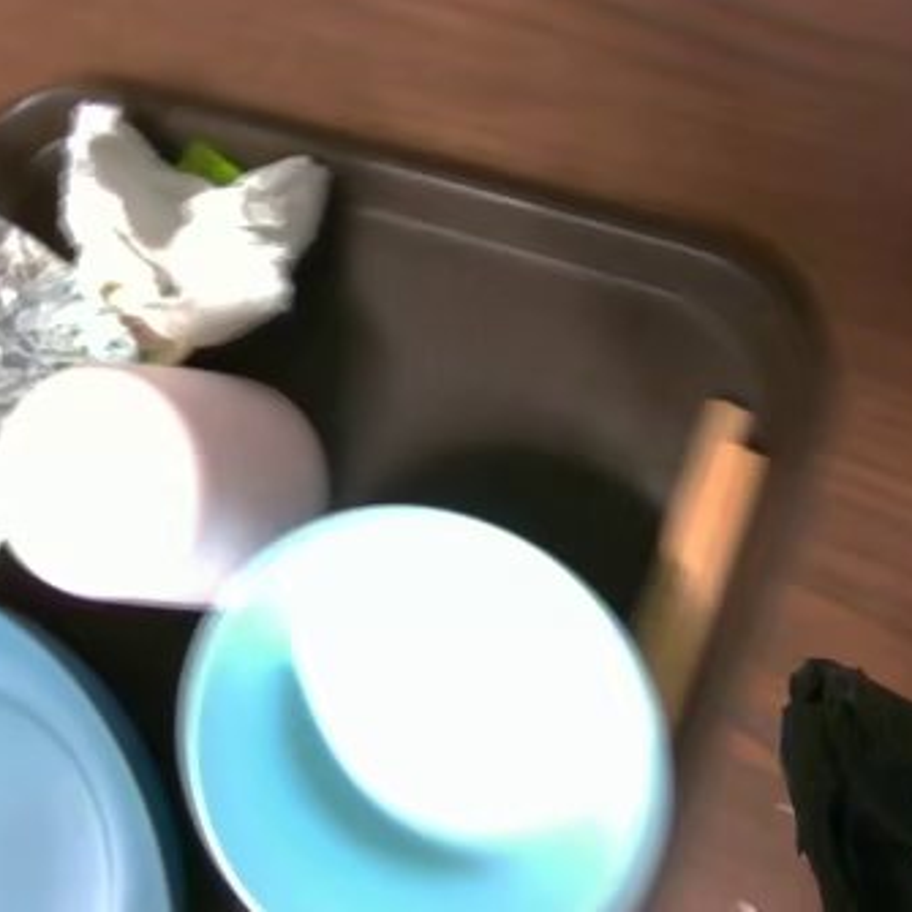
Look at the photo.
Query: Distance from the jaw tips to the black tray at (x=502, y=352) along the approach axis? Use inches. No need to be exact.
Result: The fingertips would come level with the black tray at (x=502, y=352) after a forward move of 7 in.
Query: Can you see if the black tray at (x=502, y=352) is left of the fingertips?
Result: no
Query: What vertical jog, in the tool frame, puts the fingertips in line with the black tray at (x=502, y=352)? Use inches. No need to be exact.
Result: The gripper's vertical error to the black tray at (x=502, y=352), expressed in its own frame, is 1 in down.
